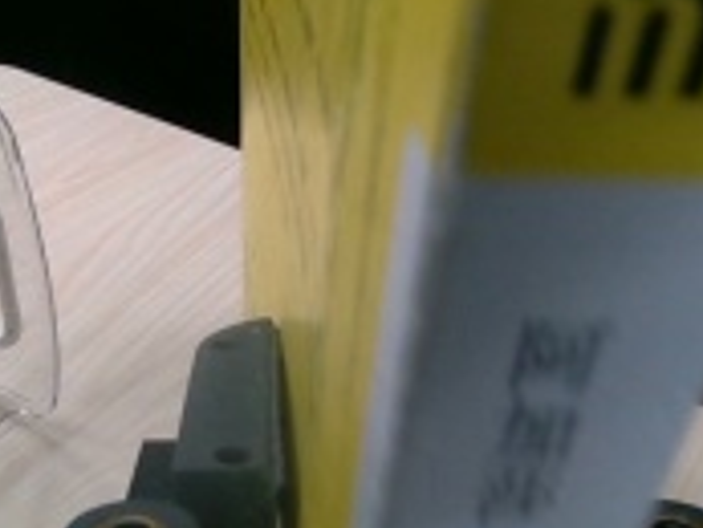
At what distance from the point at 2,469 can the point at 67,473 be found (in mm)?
26

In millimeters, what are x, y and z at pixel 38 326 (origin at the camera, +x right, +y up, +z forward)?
(-122, -24, 332)

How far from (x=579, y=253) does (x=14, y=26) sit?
159.6 centimetres

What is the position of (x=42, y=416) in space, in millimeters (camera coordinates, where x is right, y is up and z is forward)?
(-132, -65, 363)

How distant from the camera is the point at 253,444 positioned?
82 millimetres

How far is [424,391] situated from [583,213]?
0.038ft

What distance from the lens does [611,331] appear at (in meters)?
0.044

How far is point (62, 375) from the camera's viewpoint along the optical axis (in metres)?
0.386

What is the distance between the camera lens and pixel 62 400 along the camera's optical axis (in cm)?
37.3

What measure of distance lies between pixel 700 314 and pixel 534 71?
16 millimetres

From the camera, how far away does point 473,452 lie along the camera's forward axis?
4.7 cm

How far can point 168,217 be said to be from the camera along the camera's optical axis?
513 millimetres

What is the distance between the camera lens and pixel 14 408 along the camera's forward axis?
0.365m

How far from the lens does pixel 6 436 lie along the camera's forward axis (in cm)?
35.1

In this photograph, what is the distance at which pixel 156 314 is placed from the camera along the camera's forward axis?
43.5cm

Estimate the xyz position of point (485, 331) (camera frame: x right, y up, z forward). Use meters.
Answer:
(0.006, -0.003, 0.043)
